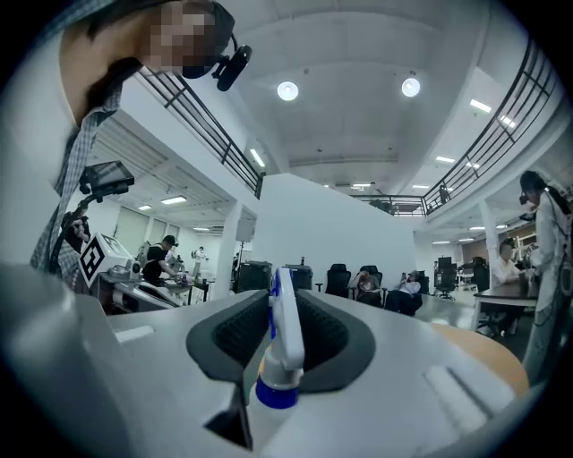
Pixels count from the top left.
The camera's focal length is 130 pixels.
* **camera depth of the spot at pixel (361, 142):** 367 cm
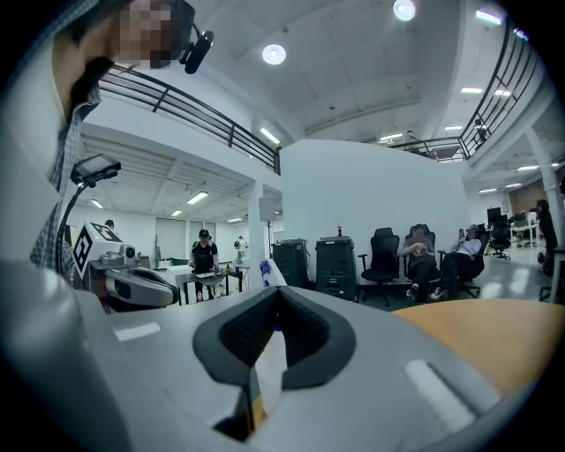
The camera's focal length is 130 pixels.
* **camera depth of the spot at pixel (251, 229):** 236 cm
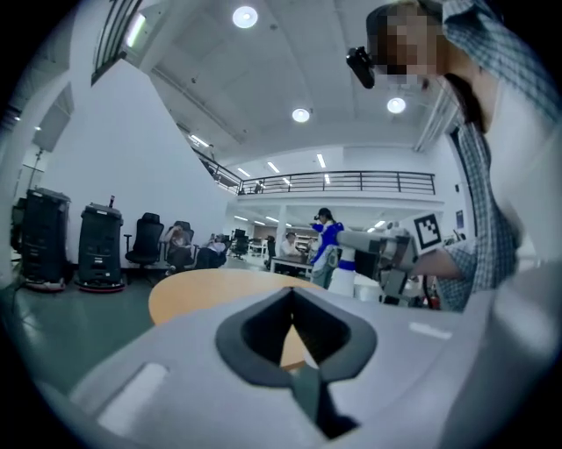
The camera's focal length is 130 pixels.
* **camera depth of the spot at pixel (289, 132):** 393 cm
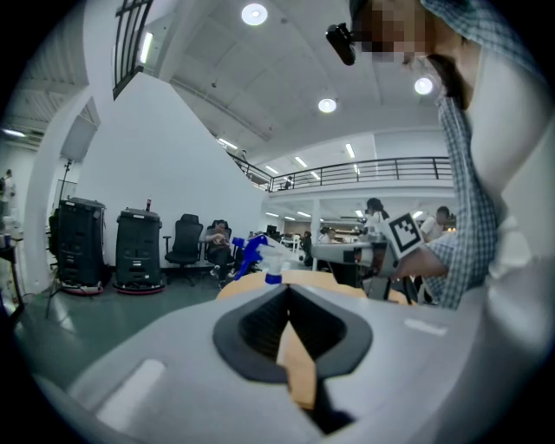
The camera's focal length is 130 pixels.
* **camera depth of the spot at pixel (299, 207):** 500 cm
